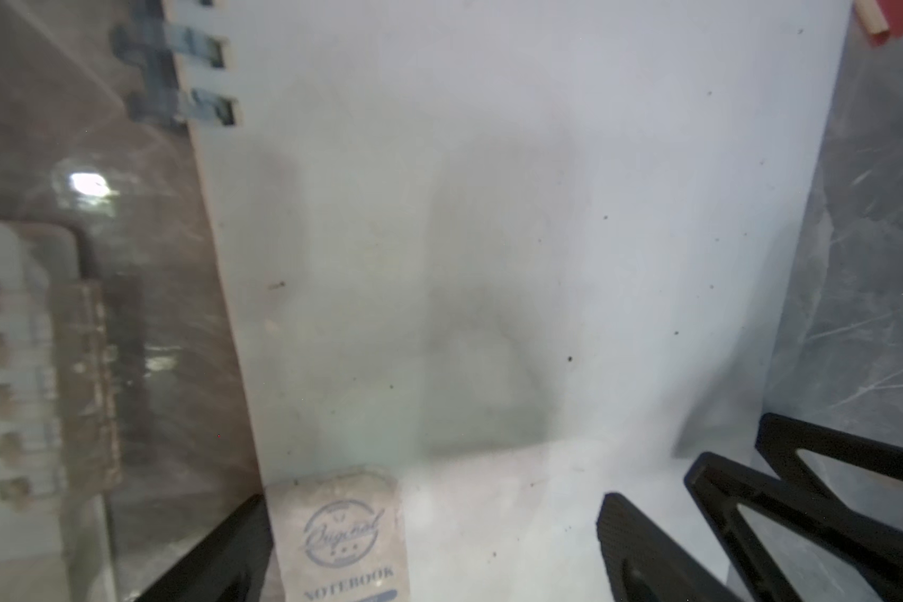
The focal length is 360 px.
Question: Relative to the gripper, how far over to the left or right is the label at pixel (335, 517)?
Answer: 1.2 inches to the left

